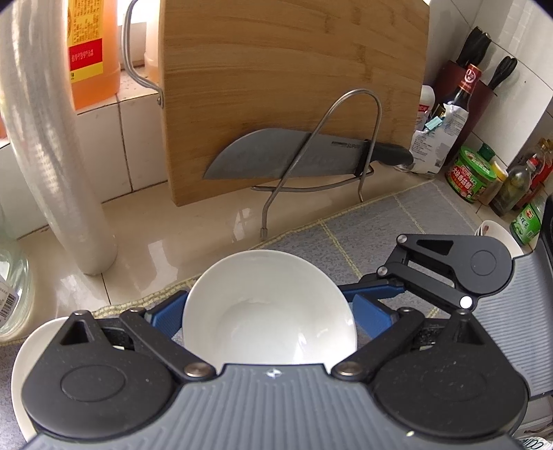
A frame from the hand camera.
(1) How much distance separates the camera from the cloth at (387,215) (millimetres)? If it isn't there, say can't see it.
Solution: 322
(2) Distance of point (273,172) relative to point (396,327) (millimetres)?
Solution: 168
